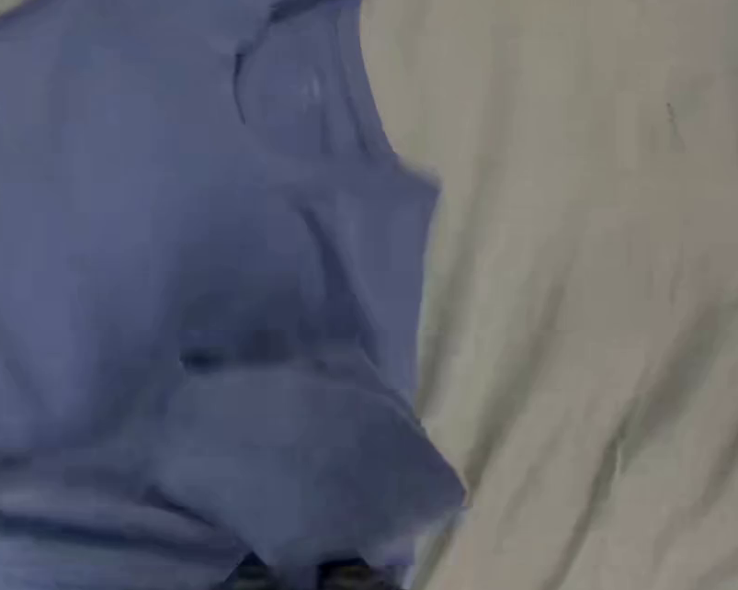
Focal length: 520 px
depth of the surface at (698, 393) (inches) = 8
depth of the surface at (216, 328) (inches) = 9
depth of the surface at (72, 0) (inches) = 14
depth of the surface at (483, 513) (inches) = 7
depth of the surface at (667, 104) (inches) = 10
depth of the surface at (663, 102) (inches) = 11
